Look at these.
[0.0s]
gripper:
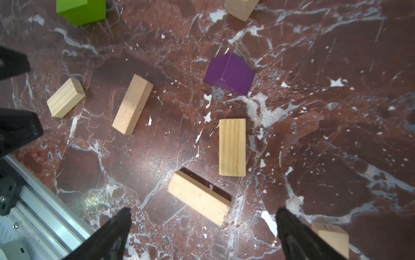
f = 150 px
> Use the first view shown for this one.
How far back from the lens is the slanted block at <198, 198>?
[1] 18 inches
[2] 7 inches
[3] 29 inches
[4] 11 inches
2
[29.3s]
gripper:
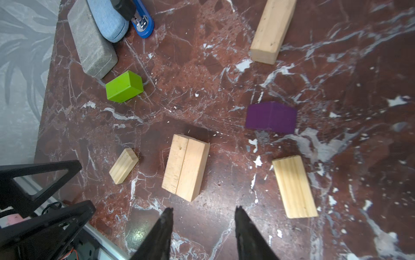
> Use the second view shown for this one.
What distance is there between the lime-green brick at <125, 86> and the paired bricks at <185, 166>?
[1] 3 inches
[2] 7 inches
2
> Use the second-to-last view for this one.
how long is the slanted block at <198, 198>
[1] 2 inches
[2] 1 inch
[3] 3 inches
3
